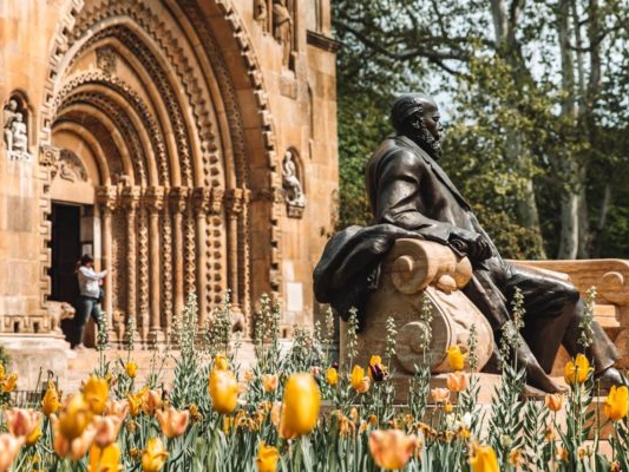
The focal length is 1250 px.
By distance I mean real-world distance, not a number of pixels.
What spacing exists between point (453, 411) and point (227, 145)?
17.5 m

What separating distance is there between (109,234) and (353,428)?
17.8 m

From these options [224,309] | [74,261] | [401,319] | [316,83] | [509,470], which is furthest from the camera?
[316,83]

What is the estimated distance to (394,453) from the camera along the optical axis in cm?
252

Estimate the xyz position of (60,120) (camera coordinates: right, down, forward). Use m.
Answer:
(-4.23, -1.92, 20.86)

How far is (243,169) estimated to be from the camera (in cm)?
2287

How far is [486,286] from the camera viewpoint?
317 inches

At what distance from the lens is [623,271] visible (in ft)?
34.0

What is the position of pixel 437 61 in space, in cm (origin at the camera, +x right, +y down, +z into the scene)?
(328, -465, 3353)

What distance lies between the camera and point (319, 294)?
798 centimetres

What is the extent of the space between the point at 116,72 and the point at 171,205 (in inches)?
104

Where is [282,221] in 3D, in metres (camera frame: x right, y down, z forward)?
(-0.59, -0.27, 23.14)

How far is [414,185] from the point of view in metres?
8.22

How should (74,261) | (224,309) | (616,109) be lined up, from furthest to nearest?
(616,109)
(74,261)
(224,309)

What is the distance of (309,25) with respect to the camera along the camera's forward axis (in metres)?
25.5

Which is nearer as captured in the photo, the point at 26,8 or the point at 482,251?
the point at 482,251

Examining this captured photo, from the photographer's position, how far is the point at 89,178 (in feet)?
70.8

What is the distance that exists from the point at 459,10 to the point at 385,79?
3268 millimetres

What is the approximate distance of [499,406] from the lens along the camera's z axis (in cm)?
458

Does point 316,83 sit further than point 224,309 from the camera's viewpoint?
Yes

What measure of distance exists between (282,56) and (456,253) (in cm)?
1631

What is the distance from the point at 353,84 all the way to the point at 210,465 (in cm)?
3250

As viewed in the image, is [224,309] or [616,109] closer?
[224,309]
